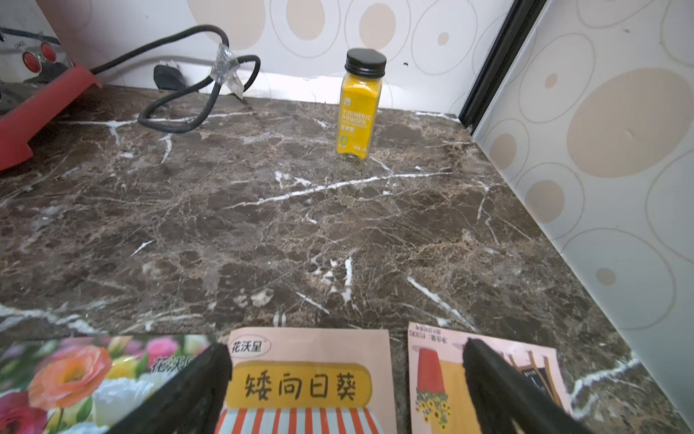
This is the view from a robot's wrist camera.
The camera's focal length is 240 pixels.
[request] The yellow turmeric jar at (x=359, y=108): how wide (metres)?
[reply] 0.041 metres
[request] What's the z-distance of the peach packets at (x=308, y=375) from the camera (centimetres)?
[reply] 15.5 centimetres
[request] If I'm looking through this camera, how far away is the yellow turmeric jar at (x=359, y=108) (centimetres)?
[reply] 26.6 centimetres
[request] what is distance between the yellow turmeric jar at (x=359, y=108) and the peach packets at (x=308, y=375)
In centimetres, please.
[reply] 23.5 centimetres
